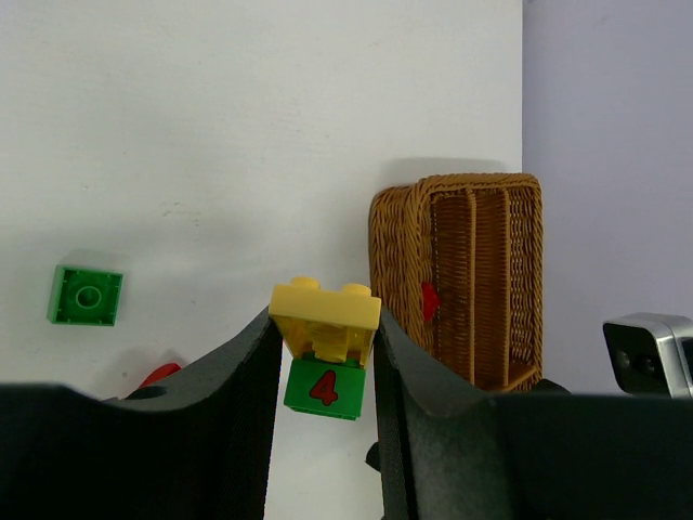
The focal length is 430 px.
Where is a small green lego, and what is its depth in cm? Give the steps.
Pixel: (85, 295)
Opposite edges: (80, 324), (89, 269)
Apparent size = √((89 - 80)² + (324 - 269)²) = 56 px
Actual size ≈ 3.1 cm
Distance = focal length × actual size / apparent size = 430 × 3.1 / 56 = 23.8 cm
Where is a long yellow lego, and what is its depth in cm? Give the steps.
Pixel: (330, 324)
Opposite edges: (269, 312), (376, 328)
Apparent size = √((376 - 269)² + (328 - 312)²) = 108 px
Actual size ≈ 3.1 cm
Distance = focal length × actual size / apparent size = 430 × 3.1 / 108 = 12.3 cm
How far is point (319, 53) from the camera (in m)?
0.37
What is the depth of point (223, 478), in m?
0.08
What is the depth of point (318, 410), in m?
0.17
